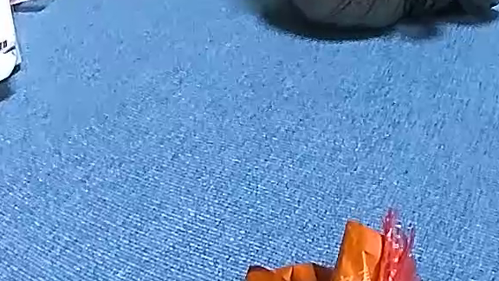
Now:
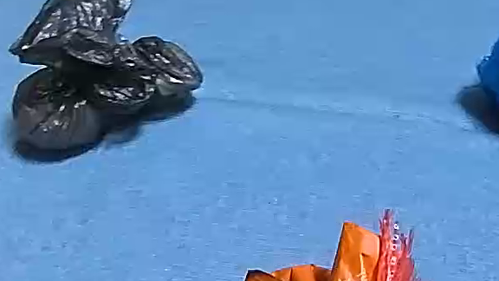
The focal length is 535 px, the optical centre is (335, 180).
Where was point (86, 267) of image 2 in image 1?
[406, 188]
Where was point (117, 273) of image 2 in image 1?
[457, 205]
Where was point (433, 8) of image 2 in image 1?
out of view
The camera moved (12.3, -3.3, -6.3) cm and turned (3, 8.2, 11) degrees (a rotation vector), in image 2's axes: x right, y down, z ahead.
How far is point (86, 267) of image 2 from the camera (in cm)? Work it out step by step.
Same point in image 1: (406, 188)
Lens distortion: too large to triangulate
Estimated depth ≈ 24.2 cm
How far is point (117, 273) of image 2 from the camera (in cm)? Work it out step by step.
Same point in image 1: (457, 205)
Lens distortion: too large to triangulate
Estimated depth ≈ 24.1 cm
